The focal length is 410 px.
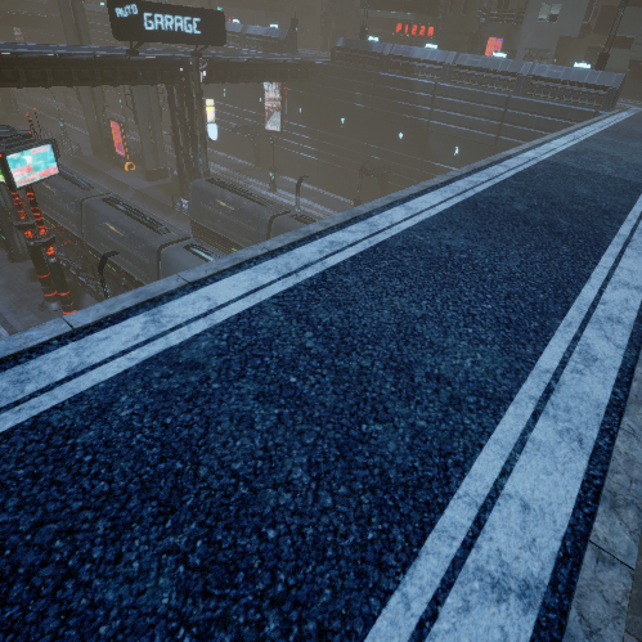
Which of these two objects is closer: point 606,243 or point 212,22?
point 606,243

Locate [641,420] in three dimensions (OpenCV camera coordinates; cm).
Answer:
(288, 89, 353)

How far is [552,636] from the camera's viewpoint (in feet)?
7.60

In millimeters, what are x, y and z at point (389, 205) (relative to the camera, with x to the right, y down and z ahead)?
(1312, -2204, 7594)

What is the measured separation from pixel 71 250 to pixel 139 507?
32.3 metres

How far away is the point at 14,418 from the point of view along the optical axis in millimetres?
3351

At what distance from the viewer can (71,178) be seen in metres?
27.1

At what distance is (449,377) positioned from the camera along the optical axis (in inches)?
154

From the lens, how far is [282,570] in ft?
8.34

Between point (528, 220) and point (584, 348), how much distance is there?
12.7 ft

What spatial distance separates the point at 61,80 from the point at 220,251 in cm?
1339

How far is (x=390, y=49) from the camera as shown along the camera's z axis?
109 feet

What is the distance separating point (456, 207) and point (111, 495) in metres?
7.08

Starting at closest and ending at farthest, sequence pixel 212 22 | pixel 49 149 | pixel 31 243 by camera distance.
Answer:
1. pixel 49 149
2. pixel 31 243
3. pixel 212 22

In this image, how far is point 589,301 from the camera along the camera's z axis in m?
5.16

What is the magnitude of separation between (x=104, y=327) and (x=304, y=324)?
1976mm

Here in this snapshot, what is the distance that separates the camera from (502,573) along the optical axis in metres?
2.54

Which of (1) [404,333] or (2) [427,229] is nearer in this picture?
(1) [404,333]

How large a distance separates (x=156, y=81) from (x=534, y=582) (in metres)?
34.3

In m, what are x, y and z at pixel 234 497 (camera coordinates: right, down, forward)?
(-0.56, 1.17, 2.90)

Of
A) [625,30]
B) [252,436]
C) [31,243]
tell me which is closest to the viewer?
[252,436]

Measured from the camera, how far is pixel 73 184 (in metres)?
29.4

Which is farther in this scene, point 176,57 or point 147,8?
point 176,57
